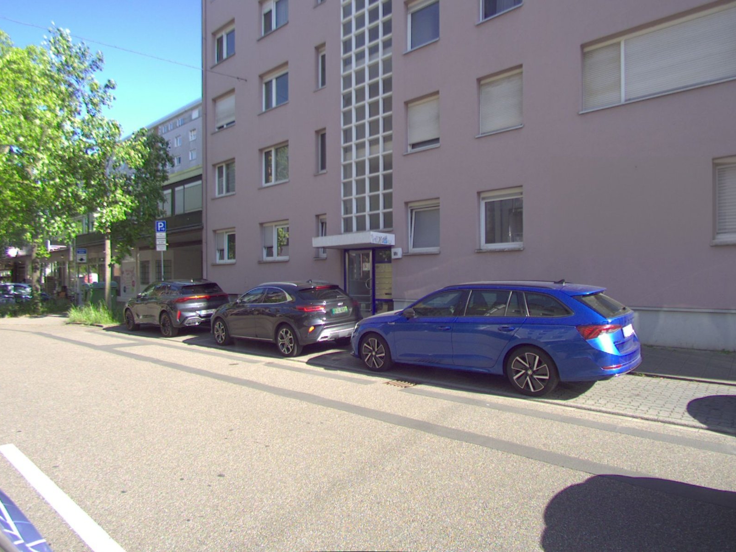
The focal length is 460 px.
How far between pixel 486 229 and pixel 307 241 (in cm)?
641

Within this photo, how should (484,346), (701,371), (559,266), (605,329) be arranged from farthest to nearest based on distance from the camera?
(559,266), (701,371), (484,346), (605,329)

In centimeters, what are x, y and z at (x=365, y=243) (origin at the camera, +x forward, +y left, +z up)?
(1236, 7, 85)

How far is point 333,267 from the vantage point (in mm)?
14635

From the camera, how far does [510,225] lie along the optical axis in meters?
13.9

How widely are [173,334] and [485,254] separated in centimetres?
884

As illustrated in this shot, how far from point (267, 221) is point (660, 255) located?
1245cm

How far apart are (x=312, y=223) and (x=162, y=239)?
679cm

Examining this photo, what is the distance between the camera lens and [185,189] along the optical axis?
25.4 m

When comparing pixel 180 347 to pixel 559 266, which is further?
pixel 180 347

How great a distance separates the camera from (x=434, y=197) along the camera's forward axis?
12123 mm

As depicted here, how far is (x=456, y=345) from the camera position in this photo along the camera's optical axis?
263 inches

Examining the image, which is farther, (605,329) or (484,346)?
(484,346)

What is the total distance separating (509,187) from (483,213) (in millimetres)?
881

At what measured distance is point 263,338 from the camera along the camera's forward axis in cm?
986

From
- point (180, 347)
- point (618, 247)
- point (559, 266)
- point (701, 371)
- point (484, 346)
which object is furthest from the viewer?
point (180, 347)

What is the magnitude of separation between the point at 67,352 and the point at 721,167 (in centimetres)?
1388

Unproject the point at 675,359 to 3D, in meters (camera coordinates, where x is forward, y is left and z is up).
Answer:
(7.66, -5.09, -1.34)

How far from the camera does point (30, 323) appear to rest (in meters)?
18.9

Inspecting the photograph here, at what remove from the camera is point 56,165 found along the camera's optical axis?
17806 millimetres

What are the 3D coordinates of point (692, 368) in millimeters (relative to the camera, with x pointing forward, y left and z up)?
(6991, -4908, -1359)

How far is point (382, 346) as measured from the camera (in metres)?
7.58

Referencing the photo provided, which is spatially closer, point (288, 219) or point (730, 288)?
point (730, 288)
